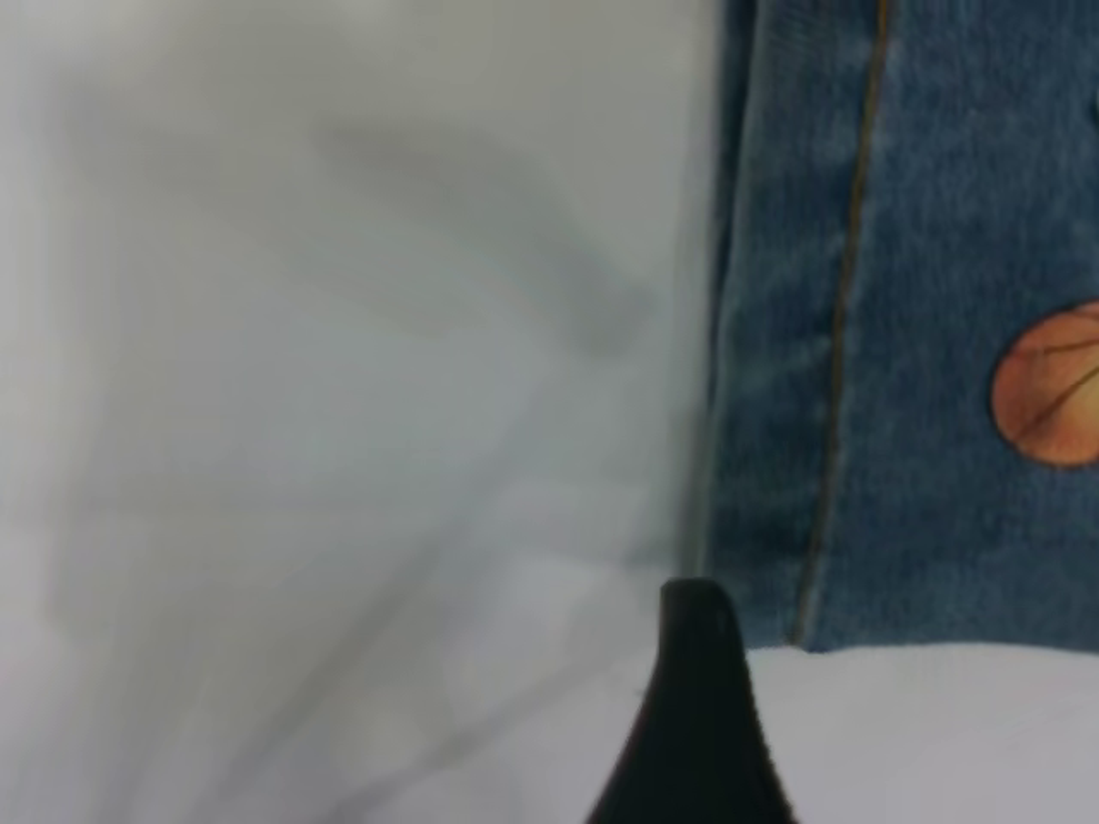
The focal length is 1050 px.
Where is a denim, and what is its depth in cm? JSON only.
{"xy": [910, 213], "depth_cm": 14.6}
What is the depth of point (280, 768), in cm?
18.9
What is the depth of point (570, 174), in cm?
14.0
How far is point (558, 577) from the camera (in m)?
0.176
